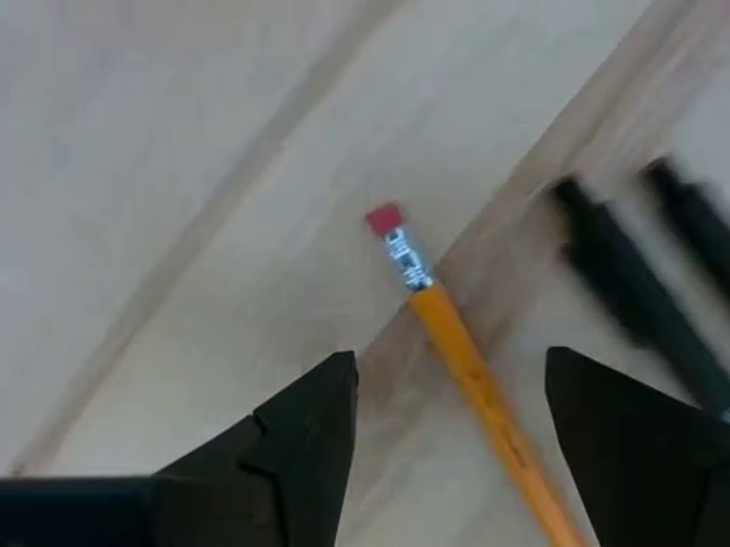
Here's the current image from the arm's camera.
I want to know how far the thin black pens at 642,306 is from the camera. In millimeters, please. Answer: The depth is 103 mm.
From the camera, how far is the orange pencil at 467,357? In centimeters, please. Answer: It's about 10.7 cm away.
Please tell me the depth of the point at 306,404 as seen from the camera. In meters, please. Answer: Looks like 0.078 m.
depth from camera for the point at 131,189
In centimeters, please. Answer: Roughly 10.7 cm.
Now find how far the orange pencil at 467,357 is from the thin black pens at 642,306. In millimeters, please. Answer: Roughly 40 mm.
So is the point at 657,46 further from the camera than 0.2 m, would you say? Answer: no
